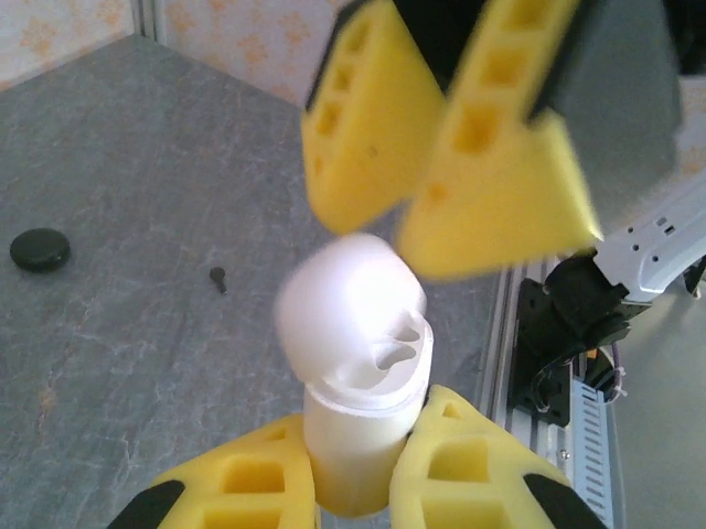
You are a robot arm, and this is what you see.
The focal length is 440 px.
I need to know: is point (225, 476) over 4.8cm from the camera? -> yes
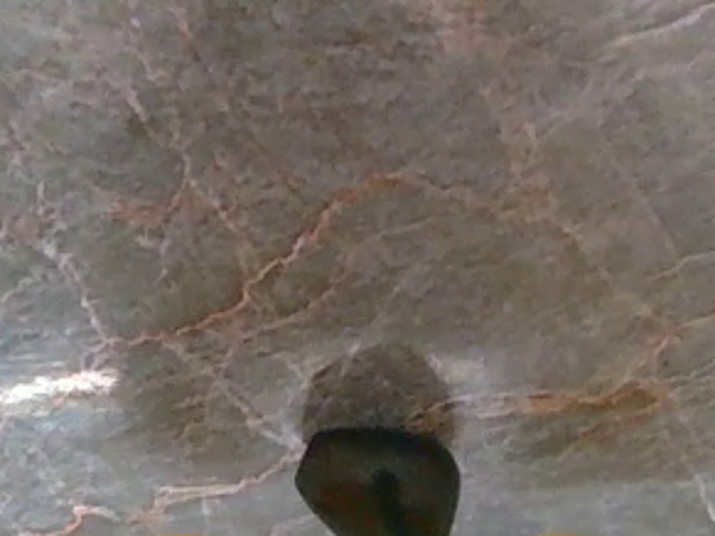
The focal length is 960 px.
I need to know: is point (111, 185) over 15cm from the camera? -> no
